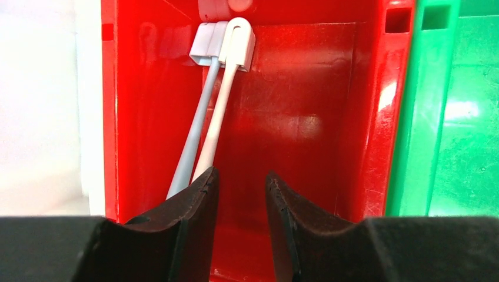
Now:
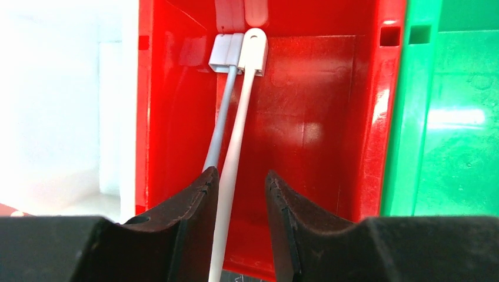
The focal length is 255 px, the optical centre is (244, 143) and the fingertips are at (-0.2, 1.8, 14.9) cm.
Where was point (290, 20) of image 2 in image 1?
[281, 5]
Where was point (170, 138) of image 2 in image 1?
[146, 141]
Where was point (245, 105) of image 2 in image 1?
[223, 102]
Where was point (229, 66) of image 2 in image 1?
[212, 57]
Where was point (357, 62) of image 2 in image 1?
[357, 53]
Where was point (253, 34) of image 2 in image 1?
[236, 24]
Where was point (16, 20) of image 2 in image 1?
out of view
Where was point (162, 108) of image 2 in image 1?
[137, 108]
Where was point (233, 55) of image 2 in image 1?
[216, 46]
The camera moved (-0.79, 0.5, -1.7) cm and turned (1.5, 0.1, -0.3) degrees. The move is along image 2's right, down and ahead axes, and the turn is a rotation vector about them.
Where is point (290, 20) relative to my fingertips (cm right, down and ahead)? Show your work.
Match in image 1: (281, 5)
Lens distortion: small
Without the rotation = (281, 5) rotated by (-1.5, -0.1, 0.3) degrees = (281, 14)
Parallax in x = 281 - 290 = -9 px, too small to triangulate
Depth by eye ≈ 15.5 cm
Right of the camera = (x - centre x) * depth / focal length = (290 - 244) * 15.5 / 255 = 2.8 cm
Down from the camera = (y - centre y) * depth / focal length = (20 - 143) * 15.5 / 255 = -7.5 cm
From the fingertips = (right, down, depth) - fingertips = (2.8, -7.5, 15.5) - (-0.2, 1.8, 14.9) = (3.0, -9.3, 0.6) cm
Between the fingers? no
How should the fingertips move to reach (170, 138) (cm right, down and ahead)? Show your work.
Match in image 1: (146, 141)
Lens distortion: small
Without the rotation = (146, 141) rotated by (-1.5, -0.1, 0.3) degrees = (145, 147)
Parallax in x = 145 - 170 = -25 px
Pixels from centre = 145 - 244 = -99 px
Depth = (focal length * move right - pixels from centre * move ahead) / parallax = (255 * (-0.79) - (-99) * (-1.7)) / (-25) = (-201.45 - 168.3) / (-25) = -369.75 / (-25) = 14.8 cm
Right of the camera = (x - centre x) * depth / focal length = (170 - 244) * 14.8 / 255 = -4.3 cm
Down from the camera = (y - centre y) * depth / focal length = (138 - 143) * 14.8 / 255 = -0.3 cm
From the fingertips = (right, down, depth) - fingertips = (-4.3, -0.3, 14.8) - (-0.2, 1.8, 14.9) = (-4.1, -2.1, -0.1) cm
Between the fingers? maybe
